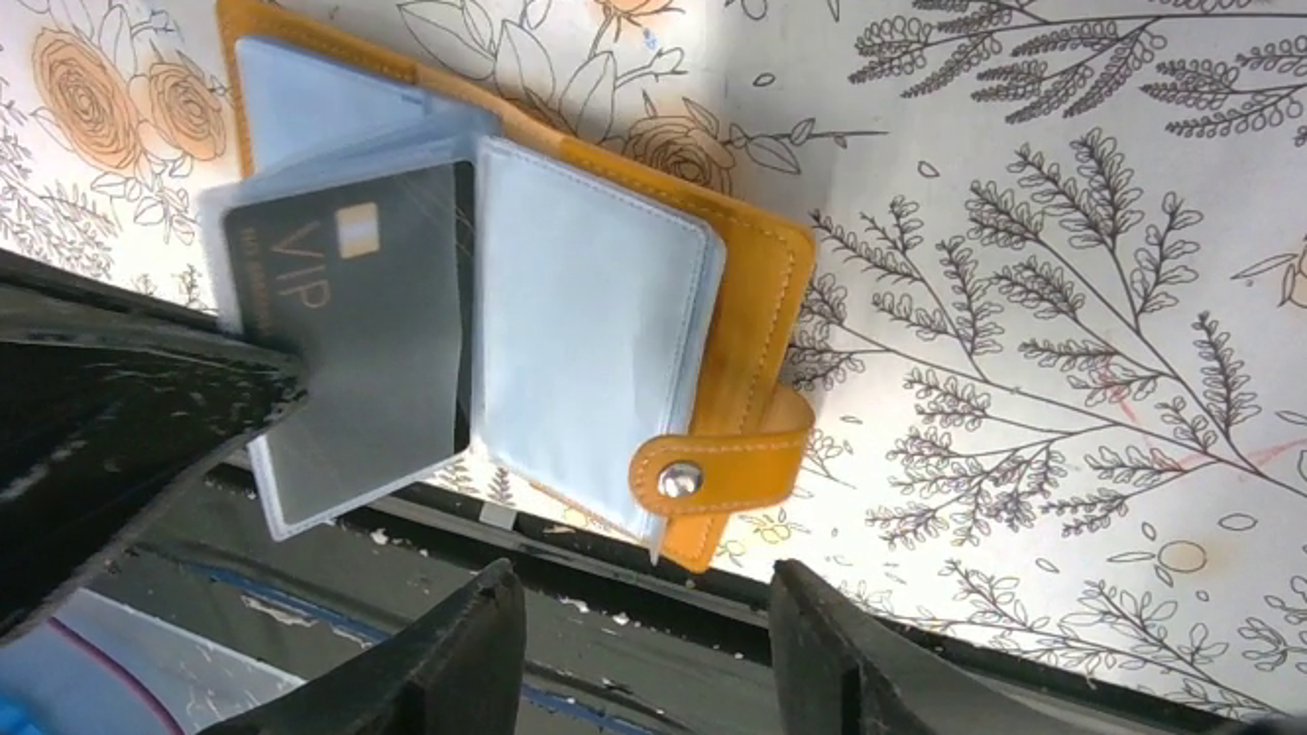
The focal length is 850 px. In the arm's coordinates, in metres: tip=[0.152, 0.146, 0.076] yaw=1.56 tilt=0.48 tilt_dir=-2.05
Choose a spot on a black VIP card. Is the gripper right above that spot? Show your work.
Black VIP card: pixel (350, 254)
Going straight down, the gripper lands at: (737, 436)
Offset right in the image ≈ -0.077 m
Offset up in the image ≈ 0.036 m
Image right, in the arm's axes = (cos(yaw), sin(yaw)) = (cos(1.56), sin(1.56)) = (0.011, 1.000)
Image up, in the arm's axes = (-sin(yaw), cos(yaw)) = (-1.000, 0.011)
Move = offset right × image right + offset up × image up = -0.077 × (0.011, 1.000) + 0.036 × (-1.000, 0.011) = (-0.037, -0.077) m
New position = tip + move = (0.152, 0.146) + (-0.037, -0.077) = (0.115, 0.069) m
Distance to move = √((-0.037)² + (-0.077)²) = 0.085 m
Lined up (within 0.02 m)? 0.085 ≥ 0.02, so no
